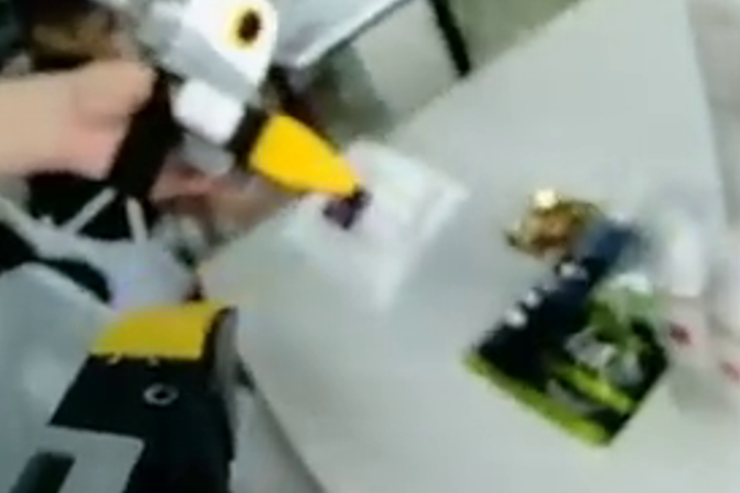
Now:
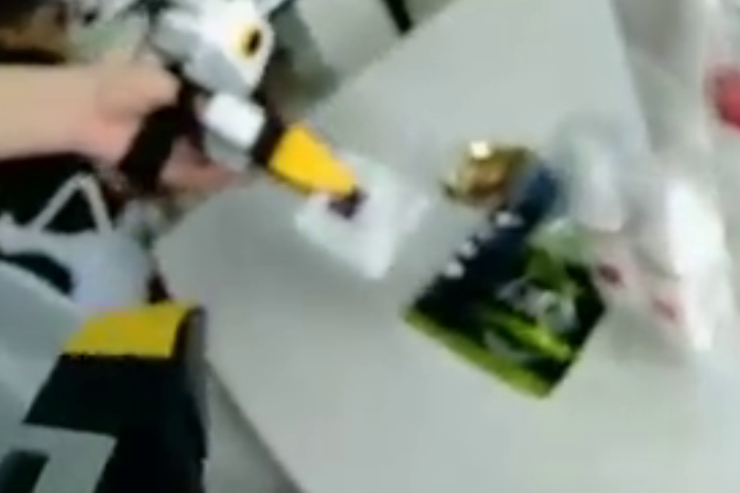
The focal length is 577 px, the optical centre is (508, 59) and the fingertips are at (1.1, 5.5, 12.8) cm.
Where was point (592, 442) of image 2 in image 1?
out of view
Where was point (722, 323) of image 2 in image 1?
out of view
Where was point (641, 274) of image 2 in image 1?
[710, 337]
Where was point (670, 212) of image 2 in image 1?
out of view
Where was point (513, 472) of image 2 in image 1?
out of view
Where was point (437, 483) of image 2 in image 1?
out of view
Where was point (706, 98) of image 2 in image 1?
out of view
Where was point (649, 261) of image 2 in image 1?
[719, 326]
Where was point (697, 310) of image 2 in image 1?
out of view
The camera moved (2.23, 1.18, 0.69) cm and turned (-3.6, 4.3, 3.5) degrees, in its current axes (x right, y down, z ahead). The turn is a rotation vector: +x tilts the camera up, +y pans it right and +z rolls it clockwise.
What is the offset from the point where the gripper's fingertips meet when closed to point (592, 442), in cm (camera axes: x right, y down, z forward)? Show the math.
Same point in image 1: out of view, so can't triangulate
Depth by eye ≈ 21.6 cm
Right of the camera ≈ 3.7 cm
Down from the camera ≈ 17.3 cm
Offset = (right, down, depth) - fingertips = (3.7, 17.3, 21.6) - (1.1, 5.5, 12.8) = (2.6, 11.8, 8.8) cm
Would the fingertips close on that exact spot? no
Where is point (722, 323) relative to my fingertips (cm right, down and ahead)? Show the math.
Same point in image 1: out of view, so can't triangulate
Depth by eye ≈ 21.9 cm
Right of the camera ≈ 9.2 cm
Down from the camera ≈ 11.5 cm
Offset = (right, down, depth) - fingertips = (9.2, 11.5, 21.9) - (1.1, 5.5, 12.8) = (8.1, 6.0, 9.1) cm
Would the fingertips close on that exact spot? no
